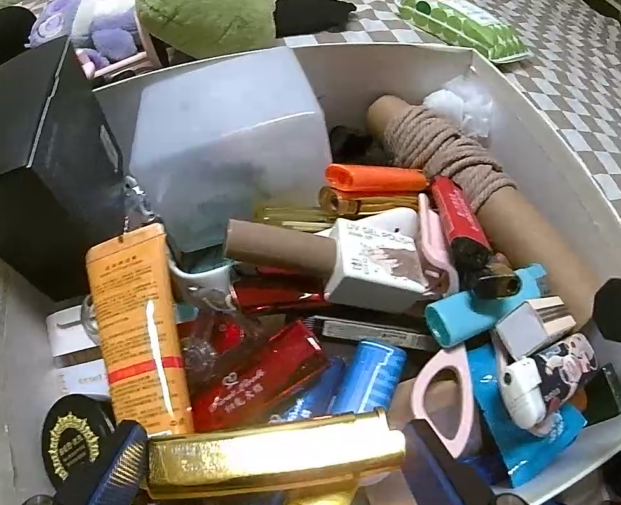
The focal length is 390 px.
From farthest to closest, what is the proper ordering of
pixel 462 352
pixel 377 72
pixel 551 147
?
pixel 377 72
pixel 551 147
pixel 462 352

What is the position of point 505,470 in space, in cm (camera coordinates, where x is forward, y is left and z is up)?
(14.1, -9.2, -9.3)

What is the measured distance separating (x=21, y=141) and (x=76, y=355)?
0.100 metres

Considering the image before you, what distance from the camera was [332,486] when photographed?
0.112 m

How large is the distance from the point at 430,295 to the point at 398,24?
19.92 inches

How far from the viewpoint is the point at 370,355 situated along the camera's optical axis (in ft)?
0.472

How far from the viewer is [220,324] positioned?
144mm

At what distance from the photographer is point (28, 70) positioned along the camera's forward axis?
133 millimetres

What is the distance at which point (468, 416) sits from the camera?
0.424ft

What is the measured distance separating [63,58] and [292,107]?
0.109 m

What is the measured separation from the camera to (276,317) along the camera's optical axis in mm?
150

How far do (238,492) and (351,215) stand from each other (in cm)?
13.1

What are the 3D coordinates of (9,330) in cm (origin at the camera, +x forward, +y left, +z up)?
(12.7, 12.6, -2.7)

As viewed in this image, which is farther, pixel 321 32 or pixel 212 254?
pixel 321 32

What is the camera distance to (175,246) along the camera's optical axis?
0.204 metres

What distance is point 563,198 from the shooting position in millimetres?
205

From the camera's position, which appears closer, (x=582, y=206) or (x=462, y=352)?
(x=462, y=352)

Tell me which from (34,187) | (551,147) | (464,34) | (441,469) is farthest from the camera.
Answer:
(464,34)

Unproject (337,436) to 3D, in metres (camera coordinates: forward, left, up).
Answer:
(0.103, -0.009, -0.052)

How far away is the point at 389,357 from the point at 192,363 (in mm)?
75

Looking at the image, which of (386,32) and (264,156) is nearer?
(264,156)

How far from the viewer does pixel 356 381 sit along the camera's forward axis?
0.450 ft

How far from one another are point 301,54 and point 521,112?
5.76 inches
